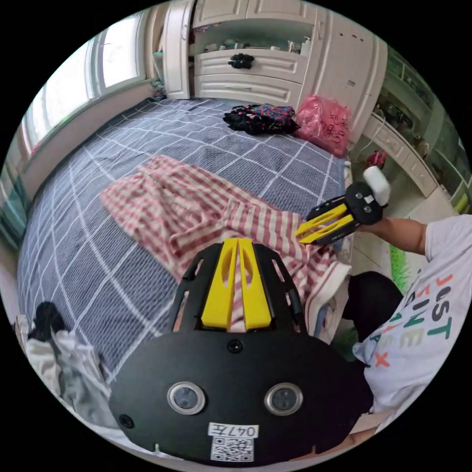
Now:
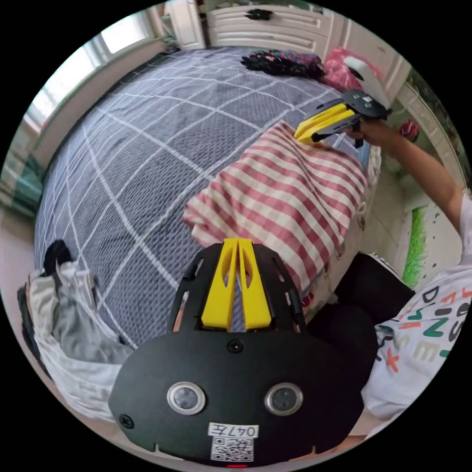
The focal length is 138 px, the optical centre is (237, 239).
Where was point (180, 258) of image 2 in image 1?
hidden
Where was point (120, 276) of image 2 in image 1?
[131, 358]
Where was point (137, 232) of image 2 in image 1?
[144, 317]
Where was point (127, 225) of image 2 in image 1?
[131, 308]
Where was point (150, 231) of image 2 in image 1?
[159, 317]
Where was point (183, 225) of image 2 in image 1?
hidden
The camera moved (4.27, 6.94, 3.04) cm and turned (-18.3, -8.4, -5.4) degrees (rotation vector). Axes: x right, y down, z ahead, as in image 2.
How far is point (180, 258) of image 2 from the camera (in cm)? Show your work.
Match in image 1: hidden, so can't triangulate
Depth by eye ≈ 21.5 cm
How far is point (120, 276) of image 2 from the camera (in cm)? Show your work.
Match in image 1: (131, 358)
Lens distortion: too large to triangulate
Depth by eye ≈ 20.5 cm
